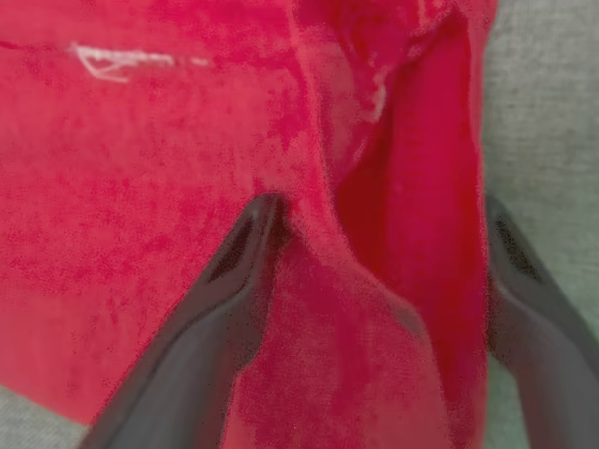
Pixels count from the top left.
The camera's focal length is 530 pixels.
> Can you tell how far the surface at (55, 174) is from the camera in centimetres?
about 12.0 cm
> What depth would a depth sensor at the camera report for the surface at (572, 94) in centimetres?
about 8.2 cm
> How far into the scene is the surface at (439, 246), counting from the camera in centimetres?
about 9.3 cm
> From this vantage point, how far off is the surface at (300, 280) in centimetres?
about 10.5 cm
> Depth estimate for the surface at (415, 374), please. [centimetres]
about 9.9 cm
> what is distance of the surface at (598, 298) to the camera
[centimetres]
about 8.7 cm
